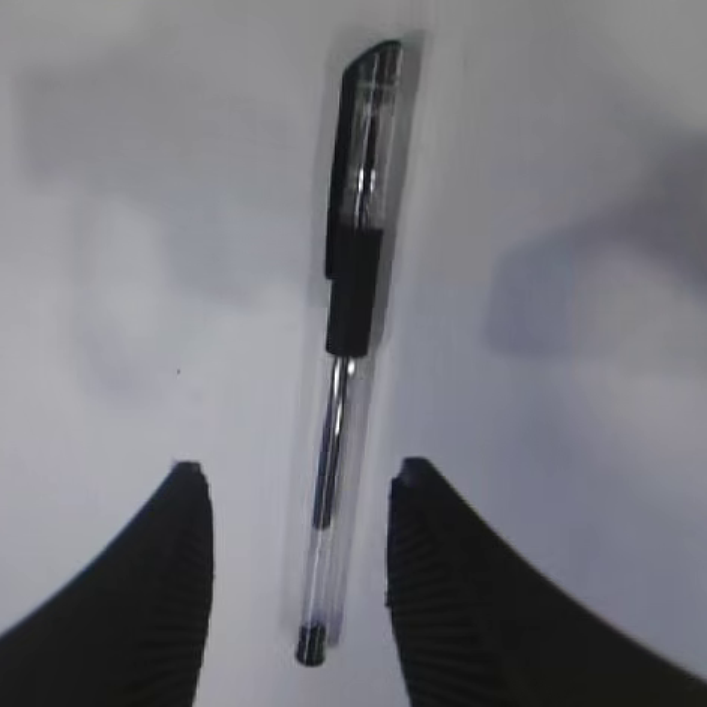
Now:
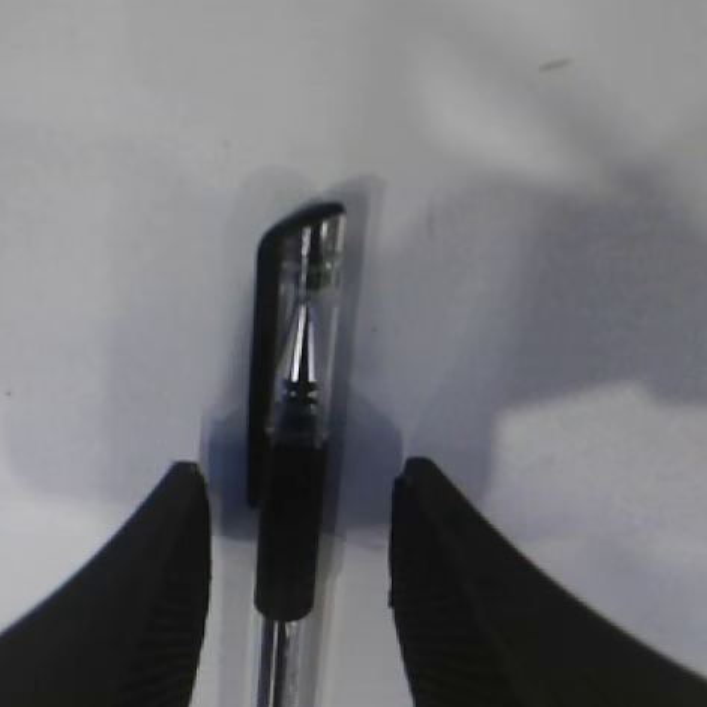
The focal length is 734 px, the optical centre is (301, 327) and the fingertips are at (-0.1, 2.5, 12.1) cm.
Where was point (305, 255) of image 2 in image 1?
[373, 77]
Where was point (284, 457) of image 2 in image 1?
[351, 232]
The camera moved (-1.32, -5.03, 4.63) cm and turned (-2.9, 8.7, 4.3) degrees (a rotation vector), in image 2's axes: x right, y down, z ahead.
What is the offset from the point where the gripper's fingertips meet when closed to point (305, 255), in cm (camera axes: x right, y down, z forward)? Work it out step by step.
In image 1: (373, 77)
Lens distortion: small
With the camera's turn undone = (373, 77) rotated by (2.9, -8.7, -4.3) degrees = (241, 35)
Parallax in y = 35 - 255 = -220 px
Pixels from centre = 35 - 327 = -292 px
Depth = (focal length · move down - pixels from centre · move ahead) / parallax = (734 · (-5.03) - (-292) · 4.63) / (-220) = (-3692.02 - (-1351.96)) / (-220) = -2340.06 / (-220) = 10.6 cm
Right of the camera = (x - centre x) · depth / focal length = (305 - 301) · 10.6 / 734 = 0.1 cm
Down from the camera = (y - centre y) · depth / focal length = (255 - 327) · 10.6 / 734 = -1.0 cm
From the fingertips = (right, down, depth) - fingertips = (0.1, -1.0, 10.6) - (-0.1, 2.5, 12.1) = (0.2, -3.5, -1.5) cm
Between the fingers? no
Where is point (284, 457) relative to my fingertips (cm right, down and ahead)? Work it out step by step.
In image 1: (351, 232)
Lens distortion: small
With the camera's turn undone = (351, 232) rotated by (2.9, -8.7, -4.3) degrees = (231, 194)
Parallax in y = 194 - 457 = -263 px
Pixels from centre = 194 - 327 = -133 px
Depth = (focal length · move down - pixels from centre · move ahead) / parallax = (734 · (-5.03) - (-133) · 4.63) / (-263) = (-3692.02 - (-615.79)) / (-263) = -3076.23 / (-263) = 11.7 cm
Right of the camera = (x - centre x) · depth / focal length = (284 - 301) · 11.7 / 734 = -0.3 cm
Down from the camera = (y - centre y) · depth / focal length = (457 - 327) · 11.7 / 734 = 2.1 cm
From the fingertips = (right, down, depth) - fingertips = (-0.3, 2.1, 11.7) - (-0.1, 2.5, 12.1) = (-0.2, -0.4, -0.4) cm
Between the fingers? yes
